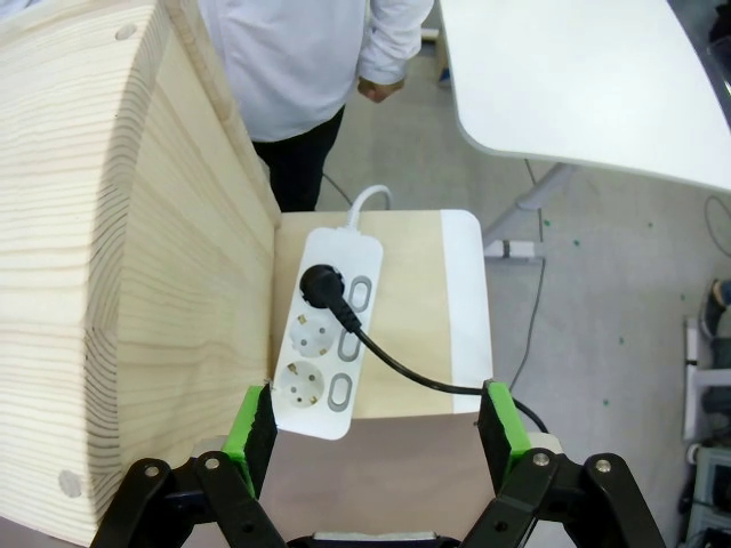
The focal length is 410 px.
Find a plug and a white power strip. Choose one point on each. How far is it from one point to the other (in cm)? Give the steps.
Plug: at (321, 282), depth ≈ 31.9 cm
White power strip: at (321, 356), depth ≈ 33.3 cm
Gap across the image ≈ 6.1 cm
Depth gap = 33.3 - 31.9 = 1.4 cm
Distance = √(gap across the image² + depth gap²) = √(6.1² + 1.4²) = 6.3 cm
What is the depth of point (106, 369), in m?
0.10
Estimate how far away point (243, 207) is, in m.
0.27
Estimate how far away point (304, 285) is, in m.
0.33
